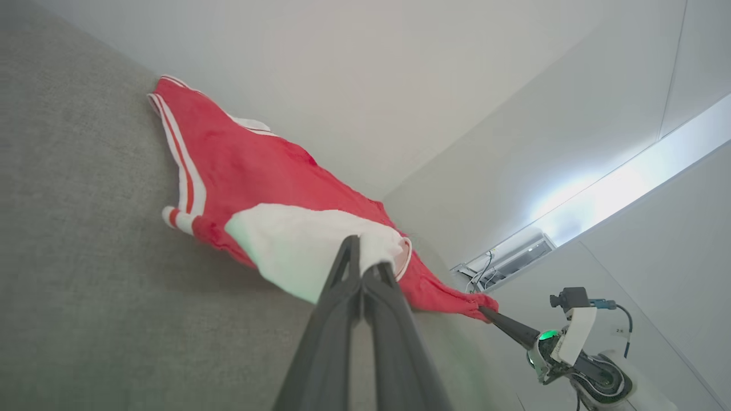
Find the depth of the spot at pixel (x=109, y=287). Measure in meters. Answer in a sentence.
The spot at pixel (x=109, y=287) is at a depth of 0.134 m.
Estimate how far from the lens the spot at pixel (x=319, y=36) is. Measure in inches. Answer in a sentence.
Looking through the camera, the spot at pixel (x=319, y=36) is about 19.2 in away.
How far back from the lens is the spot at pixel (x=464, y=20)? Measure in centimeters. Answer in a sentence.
The spot at pixel (x=464, y=20) has a depth from the camera of 54.8 cm.
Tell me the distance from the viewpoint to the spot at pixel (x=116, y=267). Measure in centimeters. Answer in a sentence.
The camera is separated from the spot at pixel (x=116, y=267) by 14.2 cm.
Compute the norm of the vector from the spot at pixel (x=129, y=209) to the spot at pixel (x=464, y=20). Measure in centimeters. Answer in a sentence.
The vector from the spot at pixel (x=129, y=209) to the spot at pixel (x=464, y=20) has a length of 61.8 cm.
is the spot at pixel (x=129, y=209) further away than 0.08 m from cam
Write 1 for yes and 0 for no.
1
